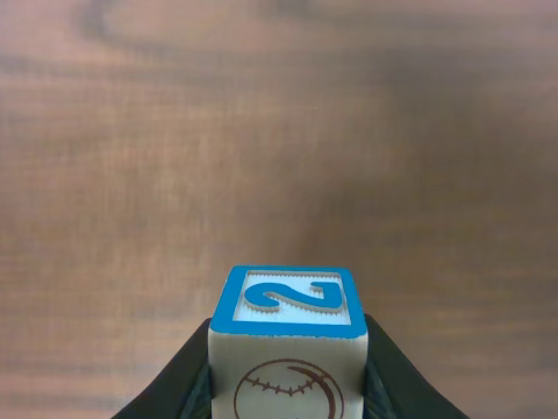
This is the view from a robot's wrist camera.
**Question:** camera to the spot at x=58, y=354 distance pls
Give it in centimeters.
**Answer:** ~15.7 centimeters

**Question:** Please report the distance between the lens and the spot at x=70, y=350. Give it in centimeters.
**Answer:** ~15.7 centimeters

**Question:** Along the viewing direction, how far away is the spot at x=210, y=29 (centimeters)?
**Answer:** ~19.8 centimeters

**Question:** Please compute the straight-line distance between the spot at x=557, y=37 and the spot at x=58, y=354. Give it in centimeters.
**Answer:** ~27.7 centimeters

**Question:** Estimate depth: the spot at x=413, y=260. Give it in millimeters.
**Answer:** ~161 millimeters

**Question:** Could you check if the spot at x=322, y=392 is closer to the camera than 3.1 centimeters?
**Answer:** No

